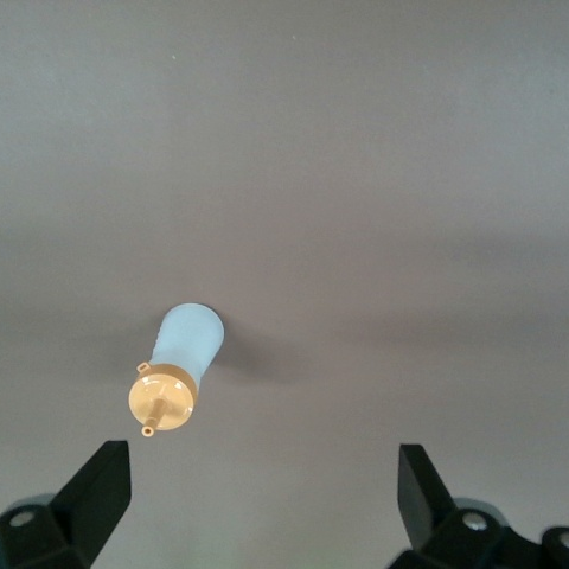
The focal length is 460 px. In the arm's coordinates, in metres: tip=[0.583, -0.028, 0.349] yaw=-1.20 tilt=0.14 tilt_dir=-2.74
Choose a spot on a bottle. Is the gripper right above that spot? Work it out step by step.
Bottle: at (179, 362)
Going straight down, the gripper lands at: (282, 259)
Offset right in the picture ≈ -0.088 m
Offset up in the picture ≈ -0.063 m
Picture right, in the arm's axes = (cos(yaw), sin(yaw)) = (cos(-1.20), sin(-1.20)) = (0.362, -0.932)
Picture up, in the arm's axes = (-sin(yaw), cos(yaw)) = (0.932, 0.362)
Move = offset right × picture right + offset up × picture up = -0.088 × (0.362, -0.932) + (-0.063) × (0.932, 0.362) = (-0.091, 0.059) m
New position = tip + move = (0.583, -0.028) + (-0.091, 0.059) = (0.492, 0.031) m
Distance to move = √((-0.091)² + 0.059²) = 0.108 m
Lined up (within 0.02 m)? 0.108 ≥ 0.02, so no
